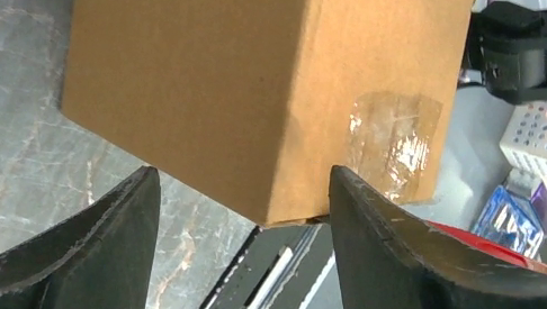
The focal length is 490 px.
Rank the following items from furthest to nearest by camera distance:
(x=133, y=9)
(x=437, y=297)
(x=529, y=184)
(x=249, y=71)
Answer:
1. (x=529, y=184)
2. (x=133, y=9)
3. (x=249, y=71)
4. (x=437, y=297)

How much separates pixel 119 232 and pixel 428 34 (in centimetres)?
15.7

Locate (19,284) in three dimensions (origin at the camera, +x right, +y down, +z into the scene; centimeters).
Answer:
(-3.3, 1.7, 6.3)

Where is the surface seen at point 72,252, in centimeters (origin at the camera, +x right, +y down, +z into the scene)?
(-3.4, 1.6, 8.2)

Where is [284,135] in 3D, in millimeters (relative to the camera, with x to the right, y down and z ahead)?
(3, -7, 161)

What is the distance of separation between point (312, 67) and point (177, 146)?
0.072 metres

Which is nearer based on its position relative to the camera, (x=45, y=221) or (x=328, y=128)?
(x=328, y=128)

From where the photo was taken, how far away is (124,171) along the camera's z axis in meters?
0.341

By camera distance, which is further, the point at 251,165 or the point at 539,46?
the point at 539,46

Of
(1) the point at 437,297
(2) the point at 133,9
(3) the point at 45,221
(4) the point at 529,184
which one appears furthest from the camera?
(4) the point at 529,184

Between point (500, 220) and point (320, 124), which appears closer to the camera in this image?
point (320, 124)

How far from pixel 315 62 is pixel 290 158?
0.033m

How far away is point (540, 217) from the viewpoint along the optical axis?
84.6cm

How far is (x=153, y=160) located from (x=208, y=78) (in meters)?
0.053

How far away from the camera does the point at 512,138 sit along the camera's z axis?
75.4cm

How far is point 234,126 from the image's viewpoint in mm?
176

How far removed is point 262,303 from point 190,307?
3.42 inches

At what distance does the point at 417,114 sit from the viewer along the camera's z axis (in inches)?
8.45

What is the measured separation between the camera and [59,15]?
280 mm

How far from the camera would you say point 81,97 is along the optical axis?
0.897 ft

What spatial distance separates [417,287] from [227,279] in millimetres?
386

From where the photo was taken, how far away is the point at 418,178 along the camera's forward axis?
22.7cm

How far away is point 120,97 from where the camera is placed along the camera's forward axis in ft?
0.783
